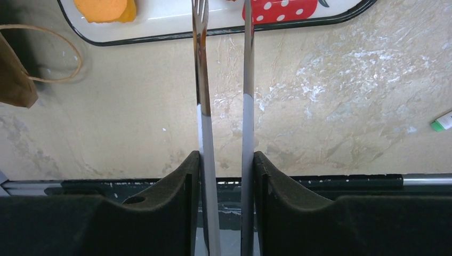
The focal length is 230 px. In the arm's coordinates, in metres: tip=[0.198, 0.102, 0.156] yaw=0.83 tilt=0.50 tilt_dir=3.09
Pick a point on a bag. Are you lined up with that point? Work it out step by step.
Bag: at (17, 88)
Going straight down, the gripper lands at: (269, 85)
Offset right in the picture ≈ -0.388 m
Offset up in the picture ≈ -0.028 m
Picture right, in the arm's axes = (cos(yaw), sin(yaw)) = (cos(0.83), sin(0.83)) = (0.675, 0.738)
Picture up, in the arm's axes = (-sin(yaw), cos(yaw)) = (-0.738, 0.675)
Move = offset right × picture right + offset up × picture up = -0.388 × (0.675, 0.738) + (-0.028) × (-0.738, 0.675) = (-0.241, -0.305) m
Target = tip + move = (0.198, 0.102) + (-0.241, -0.305) = (-0.043, -0.203) m
Length of the move = √((-0.241)² + (-0.305)²) = 0.389 m
Lined up (within 0.02 m)? 0.389 ≥ 0.02, so no
